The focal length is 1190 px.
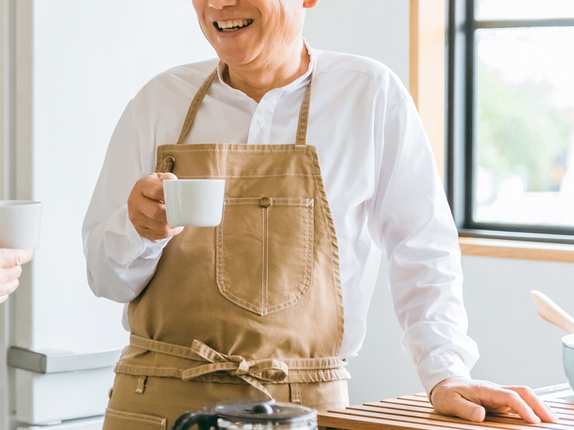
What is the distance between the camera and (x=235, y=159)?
194 centimetres

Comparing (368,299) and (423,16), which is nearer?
(368,299)

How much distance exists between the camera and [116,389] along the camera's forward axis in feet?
6.31

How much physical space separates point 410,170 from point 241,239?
305 millimetres

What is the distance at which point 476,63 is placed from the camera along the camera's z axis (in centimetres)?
366

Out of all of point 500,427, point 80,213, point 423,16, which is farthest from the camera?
point 423,16

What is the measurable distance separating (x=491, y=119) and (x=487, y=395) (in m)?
2.09

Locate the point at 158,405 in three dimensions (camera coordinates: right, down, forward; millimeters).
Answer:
(-199, 294, 1839)

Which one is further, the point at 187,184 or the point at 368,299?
the point at 368,299

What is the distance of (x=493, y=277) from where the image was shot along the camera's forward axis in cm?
339

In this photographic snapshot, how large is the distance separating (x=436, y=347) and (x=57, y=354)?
1.29 metres

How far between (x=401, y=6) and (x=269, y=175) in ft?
5.69

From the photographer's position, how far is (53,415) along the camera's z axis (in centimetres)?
288

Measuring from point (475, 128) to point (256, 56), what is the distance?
72.7 inches

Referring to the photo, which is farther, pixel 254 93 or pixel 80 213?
pixel 80 213

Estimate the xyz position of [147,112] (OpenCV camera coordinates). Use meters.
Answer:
(-0.24, -0.18, 2.02)

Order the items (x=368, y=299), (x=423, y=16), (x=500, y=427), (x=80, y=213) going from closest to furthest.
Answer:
(x=500, y=427)
(x=368, y=299)
(x=80, y=213)
(x=423, y=16)

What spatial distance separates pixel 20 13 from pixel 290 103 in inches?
42.3

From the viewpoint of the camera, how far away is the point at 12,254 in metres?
1.45

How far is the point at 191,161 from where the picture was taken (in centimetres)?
195

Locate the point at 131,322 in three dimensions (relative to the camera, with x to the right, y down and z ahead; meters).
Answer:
(-0.26, 0.18, 1.95)

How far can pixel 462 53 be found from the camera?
3661 mm

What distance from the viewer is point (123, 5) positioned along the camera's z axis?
2953 mm
